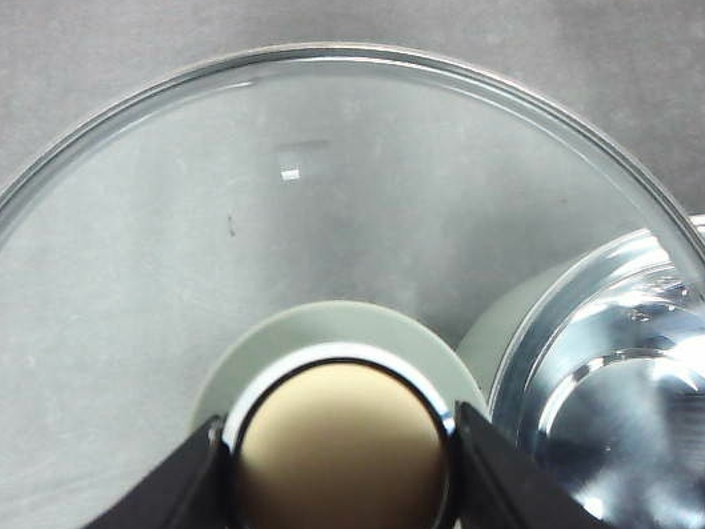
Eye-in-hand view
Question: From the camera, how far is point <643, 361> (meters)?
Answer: approx. 0.341 m

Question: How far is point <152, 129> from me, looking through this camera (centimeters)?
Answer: approx. 43.9 cm

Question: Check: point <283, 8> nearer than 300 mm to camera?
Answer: no

